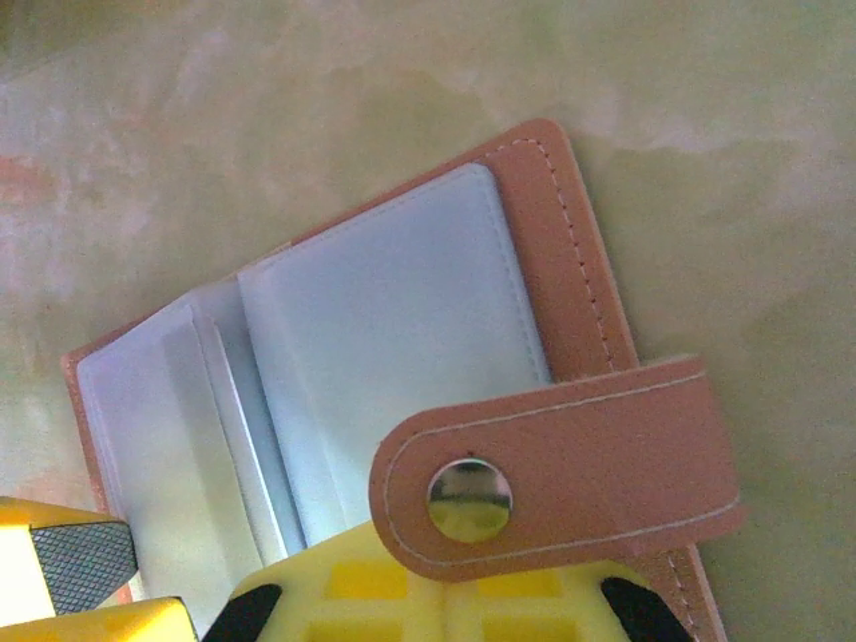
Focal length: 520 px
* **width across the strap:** 20 mm
